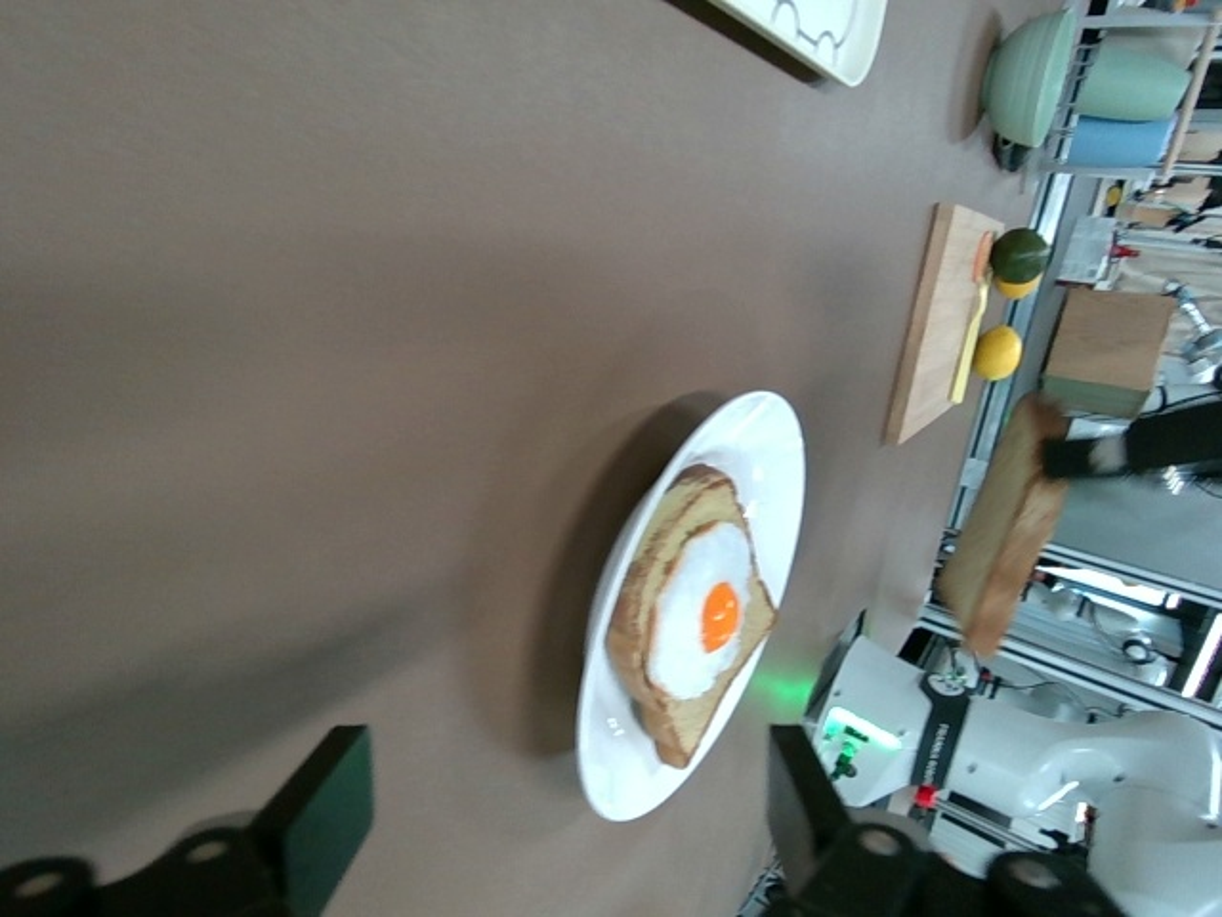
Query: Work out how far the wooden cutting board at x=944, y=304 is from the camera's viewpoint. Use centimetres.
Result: about 76.7 cm
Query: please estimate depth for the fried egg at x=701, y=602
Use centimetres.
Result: about 35.7 cm
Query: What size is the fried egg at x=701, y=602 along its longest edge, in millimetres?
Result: about 89 mm
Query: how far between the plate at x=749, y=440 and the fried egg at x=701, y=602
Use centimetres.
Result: about 8.8 cm
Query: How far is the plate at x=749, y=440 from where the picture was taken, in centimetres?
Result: about 38.4 cm
